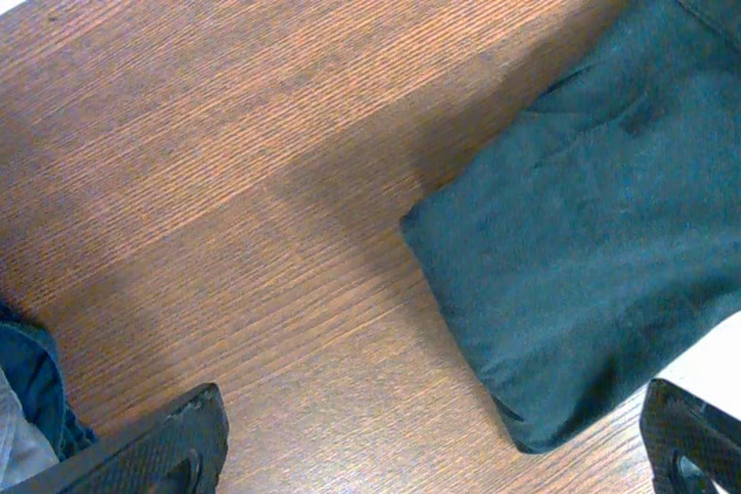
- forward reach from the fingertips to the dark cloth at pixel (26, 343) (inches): 4.8
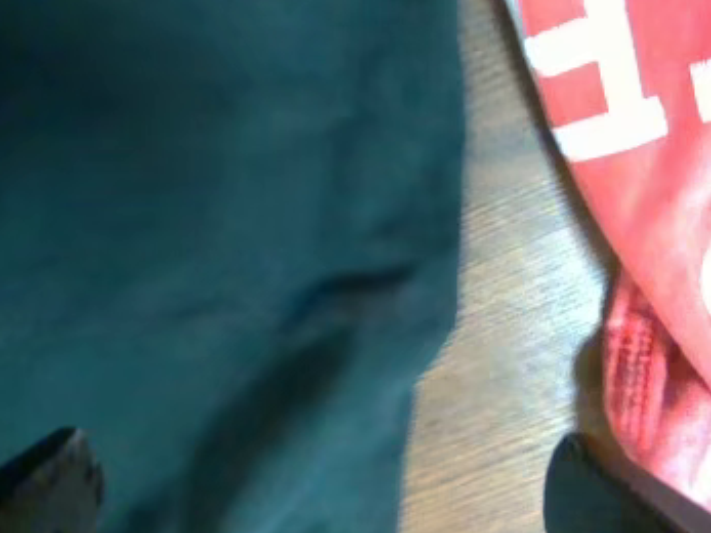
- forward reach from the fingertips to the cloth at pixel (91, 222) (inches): 3.4
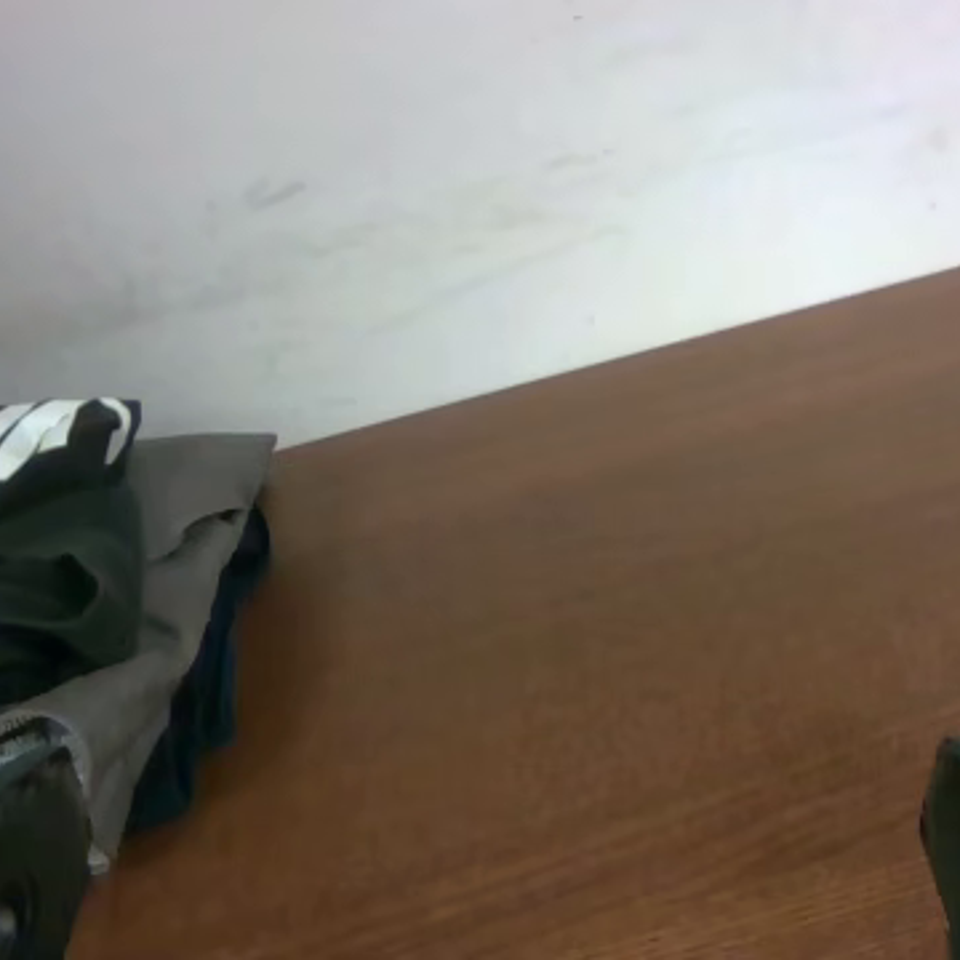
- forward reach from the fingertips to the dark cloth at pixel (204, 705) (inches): 8.6
